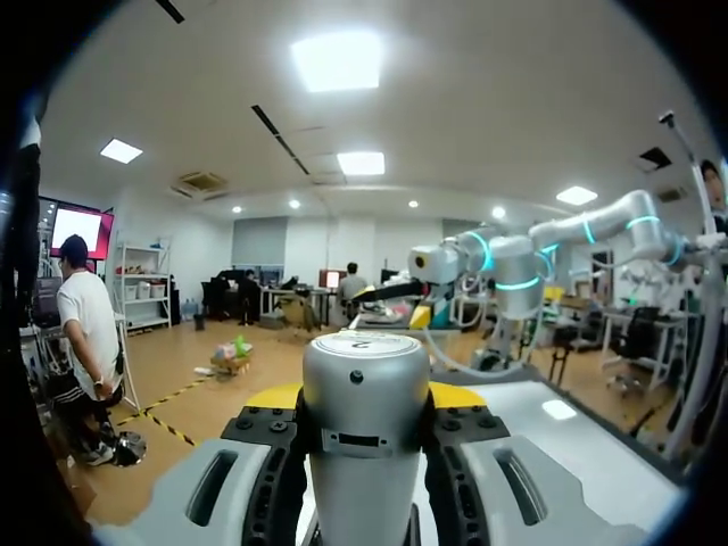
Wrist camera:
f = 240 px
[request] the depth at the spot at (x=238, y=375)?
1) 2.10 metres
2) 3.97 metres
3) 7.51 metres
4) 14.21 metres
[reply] 1) 2.10 metres
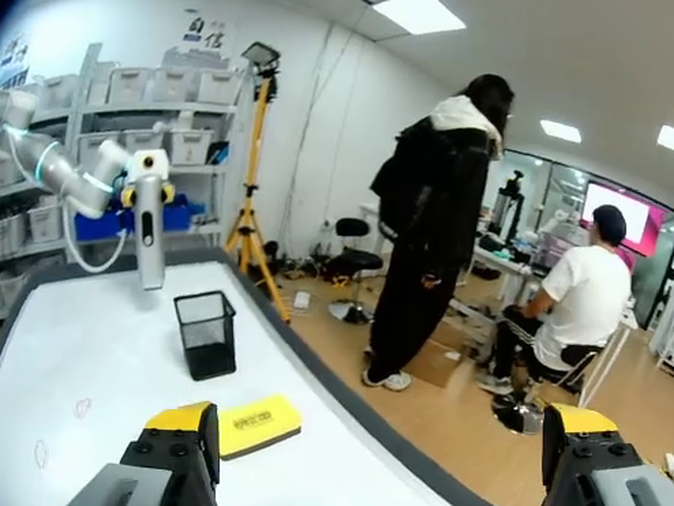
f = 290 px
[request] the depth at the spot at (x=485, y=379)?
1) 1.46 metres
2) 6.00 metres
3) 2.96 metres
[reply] 1) 1.46 metres
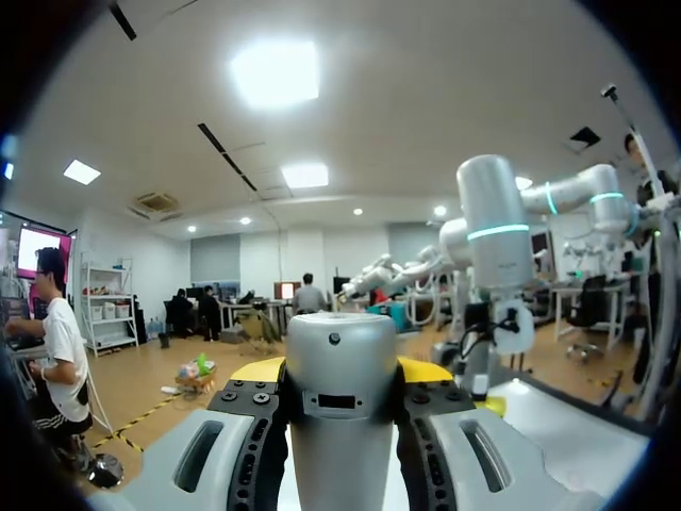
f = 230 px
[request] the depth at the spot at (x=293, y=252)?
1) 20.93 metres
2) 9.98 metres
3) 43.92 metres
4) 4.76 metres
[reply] 4) 4.76 metres
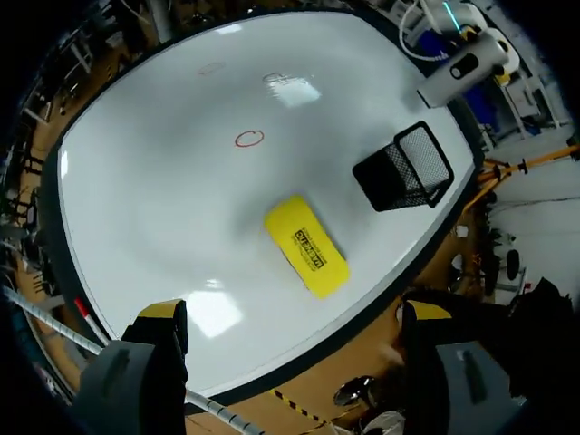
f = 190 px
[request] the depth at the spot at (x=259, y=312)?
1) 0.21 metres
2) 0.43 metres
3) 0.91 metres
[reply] 1) 0.21 metres
